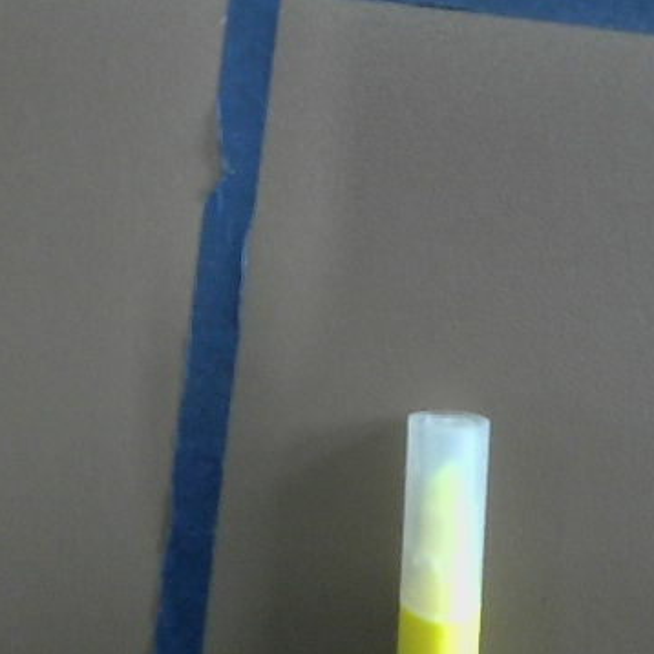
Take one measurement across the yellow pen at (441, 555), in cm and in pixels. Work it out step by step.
True size ≈ 1.5 cm
Endpoints: (402, 554), (482, 558)
Apparent size = √((482 − 402)² + (558 − 554)²) = 80 px
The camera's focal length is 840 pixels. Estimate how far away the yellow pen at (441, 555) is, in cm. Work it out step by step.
Depth = focal length × true size / apparent size = 840 × 1.5 / 80 = 15.8 cm
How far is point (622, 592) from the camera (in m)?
0.169
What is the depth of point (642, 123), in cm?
16.8
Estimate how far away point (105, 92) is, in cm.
16.6
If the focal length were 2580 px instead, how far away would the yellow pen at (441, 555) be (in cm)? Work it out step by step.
Depth = focal length × true size / apparent size = 2580 × 1.5 / 80 = 48.4 cm
